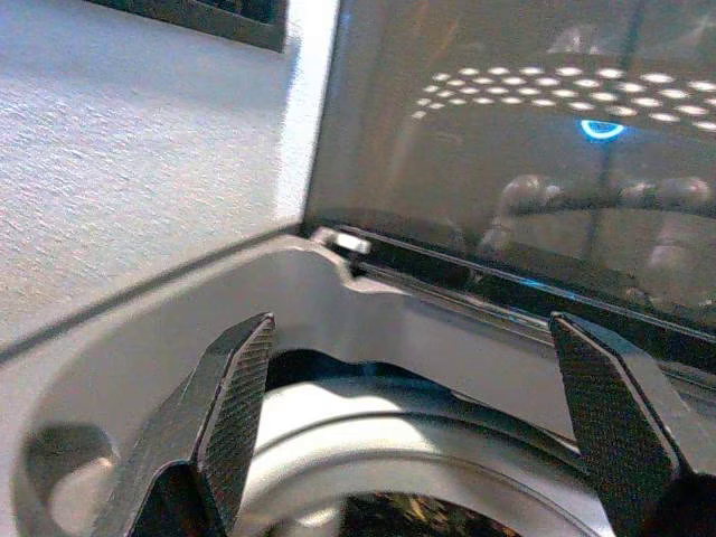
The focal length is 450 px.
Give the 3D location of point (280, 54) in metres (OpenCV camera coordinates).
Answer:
(-0.091, -0.244, 0.527)

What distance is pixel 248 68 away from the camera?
1.642 feet

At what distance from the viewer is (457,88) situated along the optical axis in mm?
328

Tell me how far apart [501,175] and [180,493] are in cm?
30.8

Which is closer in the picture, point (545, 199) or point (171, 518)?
point (171, 518)

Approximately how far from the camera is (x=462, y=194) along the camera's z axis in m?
0.341

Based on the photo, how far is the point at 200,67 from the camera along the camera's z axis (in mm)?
446

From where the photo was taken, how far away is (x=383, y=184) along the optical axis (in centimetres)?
36.2

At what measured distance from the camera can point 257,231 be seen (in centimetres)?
35.8

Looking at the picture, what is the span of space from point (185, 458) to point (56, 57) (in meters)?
0.381

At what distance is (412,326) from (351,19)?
23.7 centimetres

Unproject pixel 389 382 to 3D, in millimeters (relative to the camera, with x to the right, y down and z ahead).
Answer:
(26, 97, 370)

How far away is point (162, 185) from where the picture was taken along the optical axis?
452 millimetres

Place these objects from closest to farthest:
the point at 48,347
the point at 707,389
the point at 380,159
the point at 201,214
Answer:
the point at 48,347, the point at 707,389, the point at 380,159, the point at 201,214

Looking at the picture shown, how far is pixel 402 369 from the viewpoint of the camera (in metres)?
0.367

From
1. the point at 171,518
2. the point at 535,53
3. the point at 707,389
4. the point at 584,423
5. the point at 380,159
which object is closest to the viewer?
the point at 171,518

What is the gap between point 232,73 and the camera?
482mm

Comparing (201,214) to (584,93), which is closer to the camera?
(584,93)

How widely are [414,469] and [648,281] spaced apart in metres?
0.232

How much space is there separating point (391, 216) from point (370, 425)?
0.560 ft

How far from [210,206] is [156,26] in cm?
18.9

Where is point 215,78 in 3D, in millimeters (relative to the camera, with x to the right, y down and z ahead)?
(-148, -190, 466)

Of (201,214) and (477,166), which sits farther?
(201,214)
